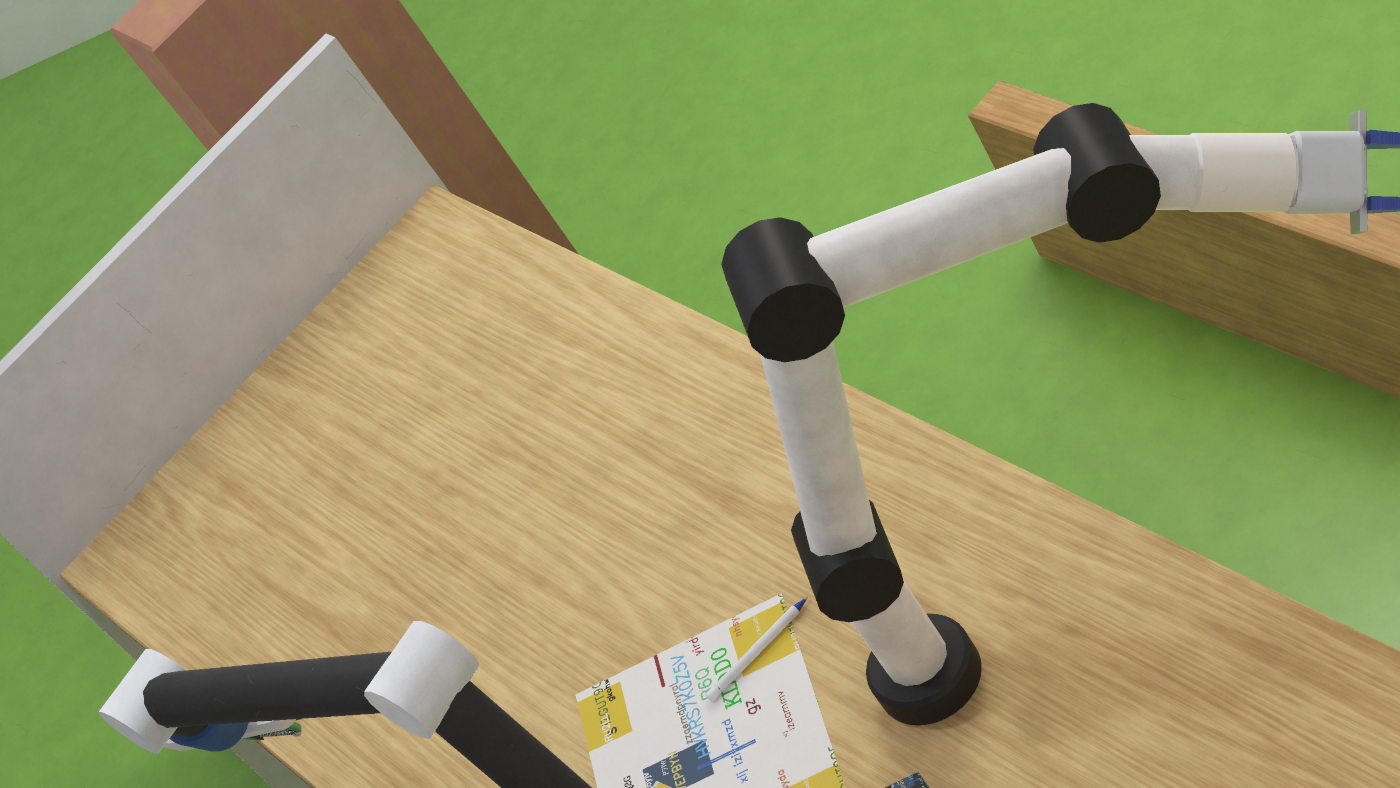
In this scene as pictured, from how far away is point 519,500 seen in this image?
248.9cm

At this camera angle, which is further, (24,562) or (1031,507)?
(24,562)

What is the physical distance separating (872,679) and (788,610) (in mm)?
147

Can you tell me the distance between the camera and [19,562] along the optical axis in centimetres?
436.7

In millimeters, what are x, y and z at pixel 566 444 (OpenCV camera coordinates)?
(-134, 51, 2510)

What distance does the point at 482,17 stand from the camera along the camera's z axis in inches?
189.04

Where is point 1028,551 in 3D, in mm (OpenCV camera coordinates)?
(286, 137, 2168)

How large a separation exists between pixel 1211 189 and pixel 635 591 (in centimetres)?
74.7

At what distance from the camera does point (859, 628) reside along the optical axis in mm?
2039

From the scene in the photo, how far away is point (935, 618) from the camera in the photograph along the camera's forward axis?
212.1 cm

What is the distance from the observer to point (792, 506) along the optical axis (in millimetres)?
2323

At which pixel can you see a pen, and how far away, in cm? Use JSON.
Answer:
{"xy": [755, 650], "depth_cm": 222.1}

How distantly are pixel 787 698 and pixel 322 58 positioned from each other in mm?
971

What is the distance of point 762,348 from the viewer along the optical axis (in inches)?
70.09

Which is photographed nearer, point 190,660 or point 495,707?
point 495,707

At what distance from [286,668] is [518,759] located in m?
0.20

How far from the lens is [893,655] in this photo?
6.744 ft

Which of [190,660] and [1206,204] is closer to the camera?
[1206,204]
